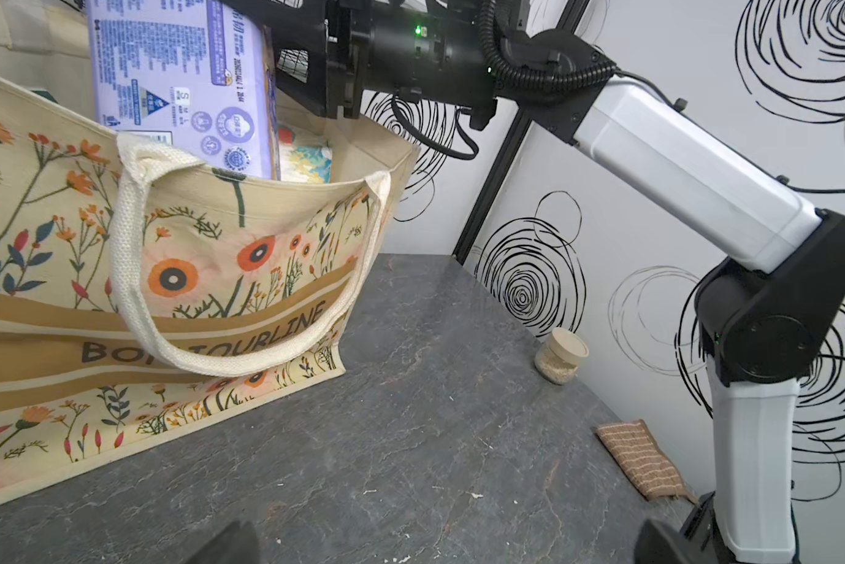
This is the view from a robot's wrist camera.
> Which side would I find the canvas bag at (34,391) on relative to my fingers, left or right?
left
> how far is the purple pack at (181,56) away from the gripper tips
~312 mm
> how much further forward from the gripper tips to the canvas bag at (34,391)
~177 mm
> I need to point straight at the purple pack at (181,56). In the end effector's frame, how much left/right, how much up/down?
left: 171 mm / up: 101 mm
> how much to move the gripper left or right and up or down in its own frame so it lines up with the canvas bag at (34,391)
left: 300 mm / down: 100 mm
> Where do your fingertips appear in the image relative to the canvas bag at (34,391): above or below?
below
